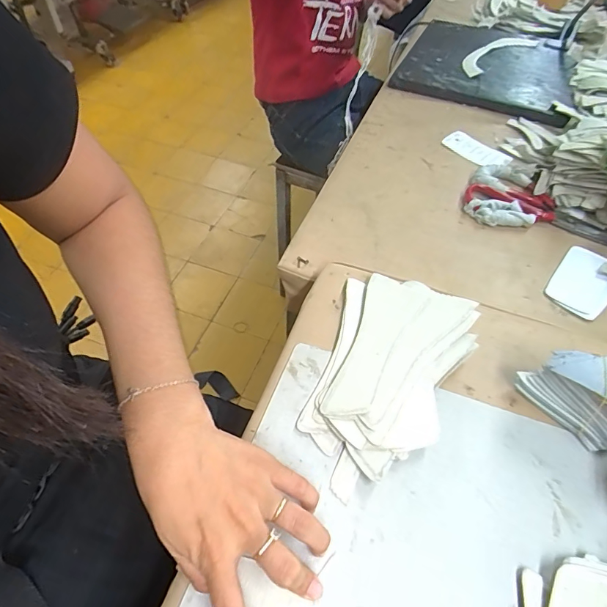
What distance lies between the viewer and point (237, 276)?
1.443 meters

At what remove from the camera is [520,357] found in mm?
394

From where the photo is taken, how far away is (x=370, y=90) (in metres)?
0.959

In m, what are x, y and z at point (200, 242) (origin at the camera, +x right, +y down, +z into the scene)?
(-0.380, -0.226, 1.548)

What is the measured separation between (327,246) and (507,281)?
217 mm

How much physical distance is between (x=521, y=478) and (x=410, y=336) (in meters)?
0.140

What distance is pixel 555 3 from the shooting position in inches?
43.59

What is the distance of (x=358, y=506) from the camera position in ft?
1.022

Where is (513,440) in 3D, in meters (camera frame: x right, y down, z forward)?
(0.174, 0.114, 0.347)

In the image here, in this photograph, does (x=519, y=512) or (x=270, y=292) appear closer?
(x=519, y=512)

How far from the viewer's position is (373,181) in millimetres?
599

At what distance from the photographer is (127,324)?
0.298 metres

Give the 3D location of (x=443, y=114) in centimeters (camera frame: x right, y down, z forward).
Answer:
(23.8, -32.0, 71.0)

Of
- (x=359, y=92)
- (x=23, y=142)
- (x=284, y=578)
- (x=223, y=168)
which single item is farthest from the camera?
(x=223, y=168)

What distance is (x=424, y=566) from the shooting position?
0.952 feet

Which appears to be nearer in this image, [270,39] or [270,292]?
[270,39]

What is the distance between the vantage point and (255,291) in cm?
142.5

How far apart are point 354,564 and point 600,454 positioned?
219 millimetres

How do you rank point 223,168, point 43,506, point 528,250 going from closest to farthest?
point 43,506
point 528,250
point 223,168

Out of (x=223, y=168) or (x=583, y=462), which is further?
(x=223, y=168)

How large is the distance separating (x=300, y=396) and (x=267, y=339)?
93.3 centimetres

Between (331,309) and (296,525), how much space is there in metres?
0.208

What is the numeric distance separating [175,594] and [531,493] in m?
0.268
